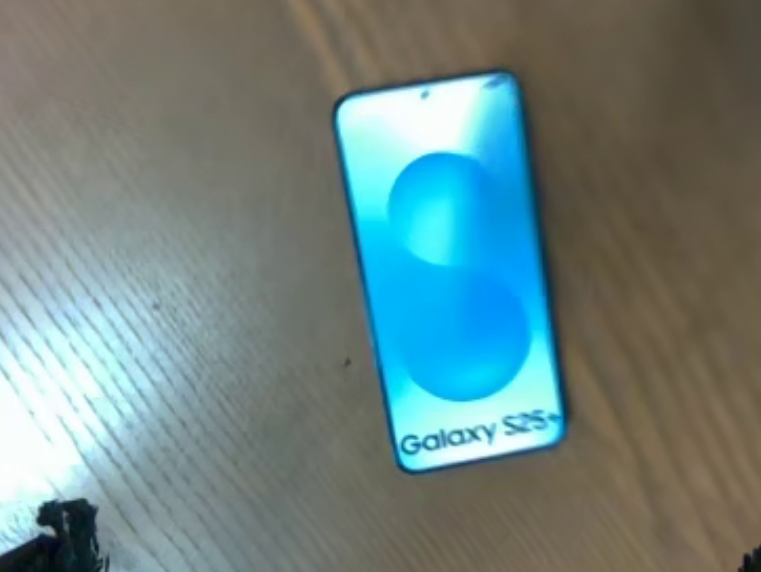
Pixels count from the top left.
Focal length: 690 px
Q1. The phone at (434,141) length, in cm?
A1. I'd put the phone at (434,141) at 16.0 centimetres.

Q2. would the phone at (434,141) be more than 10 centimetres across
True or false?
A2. false

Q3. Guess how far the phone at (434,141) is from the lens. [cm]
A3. 27.8 centimetres or so.

